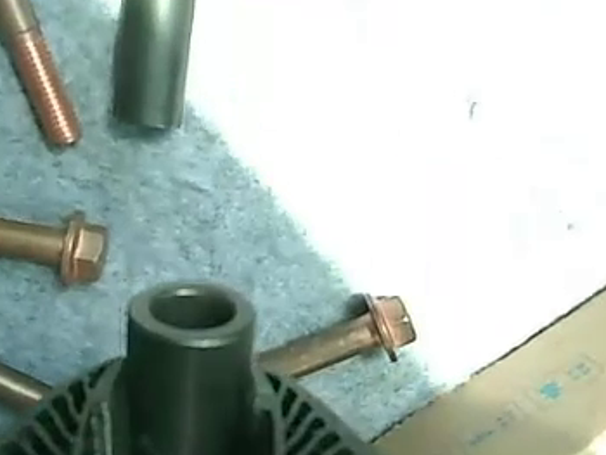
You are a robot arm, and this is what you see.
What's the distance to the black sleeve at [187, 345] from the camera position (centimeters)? From the lens, the black sleeve at [187, 345] is about 10.4 cm away.
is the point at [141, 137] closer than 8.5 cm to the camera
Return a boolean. False
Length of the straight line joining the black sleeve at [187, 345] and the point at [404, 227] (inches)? The distance of the black sleeve at [187, 345] from the point at [404, 227] is about 5.2 in.
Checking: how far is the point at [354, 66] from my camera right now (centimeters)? The point at [354, 66] lies at roughly 21.4 cm from the camera.
